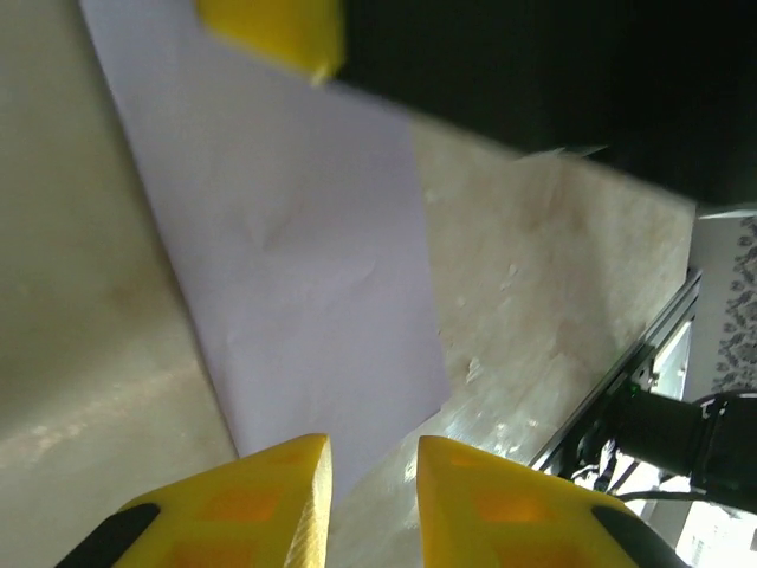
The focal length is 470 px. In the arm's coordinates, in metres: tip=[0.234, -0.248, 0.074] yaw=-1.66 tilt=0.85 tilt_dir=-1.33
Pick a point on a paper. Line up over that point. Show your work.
Paper: at (282, 188)
Spot straight below the gripper: (219, 374)
Offset right in the image ~ 0.023 m
Offset up in the image ~ 0.053 m
Image right, in the arm's axes = (cos(yaw), sin(yaw)) = (cos(-1.66), sin(-1.66)) = (-0.089, -0.996)
Image up, in the arm's axes = (-sin(yaw), cos(yaw)) = (0.996, -0.089)
Move = offset right * image right + offset up * image up = 0.023 * (-0.089, -0.996) + 0.053 * (0.996, -0.089) = (0.051, -0.028) m
Target = tip + move = (0.234, -0.248) + (0.051, -0.028) = (0.285, -0.276) m
Distance to move = sqrt(0.051**2 + (-0.028)**2) = 0.058 m
Already lined up (within 0.02 m)? 0.058 >= 0.02, so no
